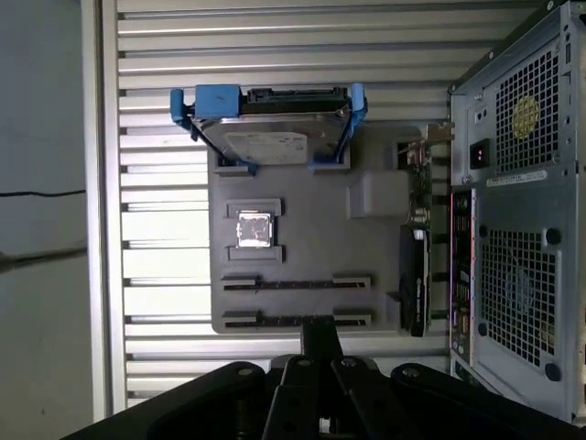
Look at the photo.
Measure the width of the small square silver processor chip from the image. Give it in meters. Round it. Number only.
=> 0.03
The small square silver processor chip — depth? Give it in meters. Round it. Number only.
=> 0.35
